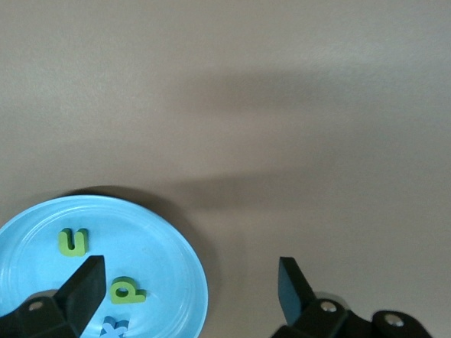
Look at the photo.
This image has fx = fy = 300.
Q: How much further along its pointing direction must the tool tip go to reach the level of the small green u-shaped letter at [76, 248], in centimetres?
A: 9.5
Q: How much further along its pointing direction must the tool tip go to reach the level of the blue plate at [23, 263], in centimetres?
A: 9.9
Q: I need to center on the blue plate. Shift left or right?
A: left
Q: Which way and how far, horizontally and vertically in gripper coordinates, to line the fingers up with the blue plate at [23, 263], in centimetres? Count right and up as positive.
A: [-16.0, -3.9]
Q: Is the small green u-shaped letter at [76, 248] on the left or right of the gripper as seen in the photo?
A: left
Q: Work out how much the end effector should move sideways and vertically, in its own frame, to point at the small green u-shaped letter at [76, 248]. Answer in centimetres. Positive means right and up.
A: [-10.9, -2.3]
